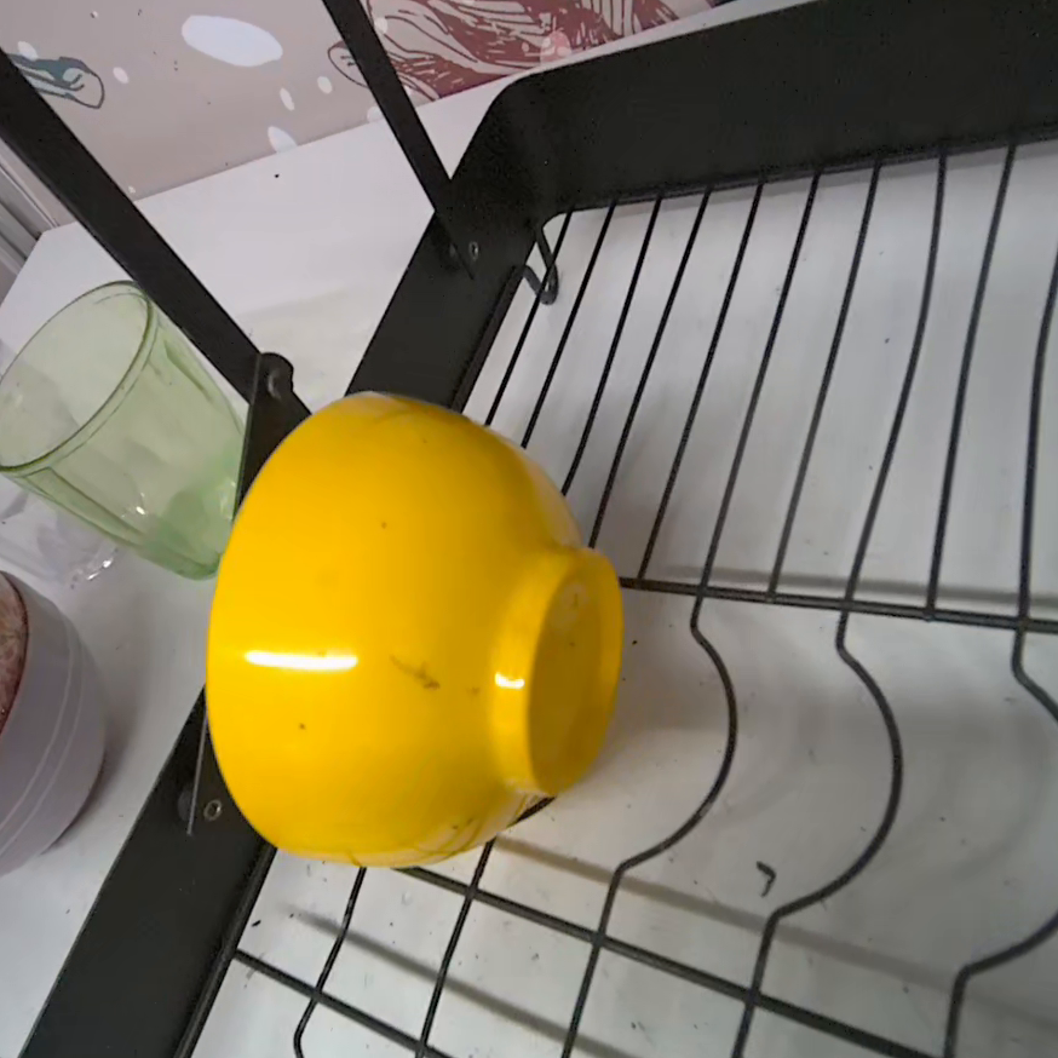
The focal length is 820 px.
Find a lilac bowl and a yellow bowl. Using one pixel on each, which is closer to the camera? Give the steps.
Lilac bowl: at (40, 737), depth ~ 28.0 cm
Yellow bowl: at (391, 634), depth ~ 15.8 cm
Compare the depths: 15.8 < 28.0
Closer to the camera: yellow bowl
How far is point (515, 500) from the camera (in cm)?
17.4
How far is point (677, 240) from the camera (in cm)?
28.4
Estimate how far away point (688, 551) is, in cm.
23.1
